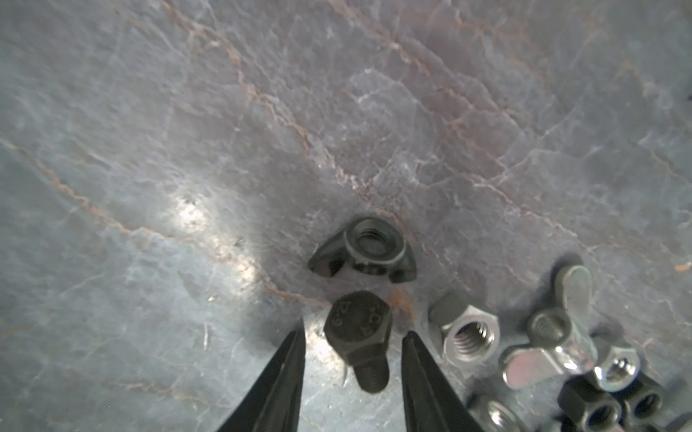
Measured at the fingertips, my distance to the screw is 2 centimeters.
